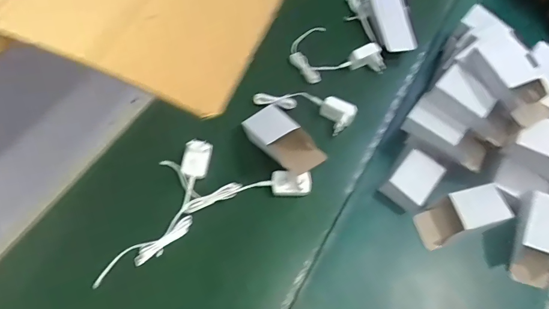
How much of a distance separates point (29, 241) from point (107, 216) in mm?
104

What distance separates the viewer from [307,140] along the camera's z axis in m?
0.63

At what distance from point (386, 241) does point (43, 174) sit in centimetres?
53.3

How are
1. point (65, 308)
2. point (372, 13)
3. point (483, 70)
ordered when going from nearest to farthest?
1. point (65, 308)
2. point (483, 70)
3. point (372, 13)

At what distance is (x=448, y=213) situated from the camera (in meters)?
0.65

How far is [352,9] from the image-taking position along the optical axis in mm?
867

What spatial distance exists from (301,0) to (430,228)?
1.985ft

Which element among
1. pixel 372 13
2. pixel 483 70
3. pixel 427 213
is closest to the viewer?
pixel 483 70

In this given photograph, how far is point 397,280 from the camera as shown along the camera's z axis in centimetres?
61.1

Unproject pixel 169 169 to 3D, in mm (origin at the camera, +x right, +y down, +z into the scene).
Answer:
(-172, 24, 619)

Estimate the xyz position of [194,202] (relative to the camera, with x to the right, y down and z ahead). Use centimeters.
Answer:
(-12.9, 7.8, 61.2)

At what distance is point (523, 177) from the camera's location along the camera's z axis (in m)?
0.69

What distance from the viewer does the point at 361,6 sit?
88.6cm

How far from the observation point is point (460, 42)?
71.5cm

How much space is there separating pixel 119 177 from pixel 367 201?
1.338ft

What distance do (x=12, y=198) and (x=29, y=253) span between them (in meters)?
0.08

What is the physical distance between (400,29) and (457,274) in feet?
1.60

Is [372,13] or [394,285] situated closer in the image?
[394,285]

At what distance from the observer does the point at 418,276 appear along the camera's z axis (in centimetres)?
62.4

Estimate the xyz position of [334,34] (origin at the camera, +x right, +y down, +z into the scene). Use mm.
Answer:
(139, -275, 868)

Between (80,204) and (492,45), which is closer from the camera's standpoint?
(80,204)

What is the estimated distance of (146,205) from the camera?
0.60 m
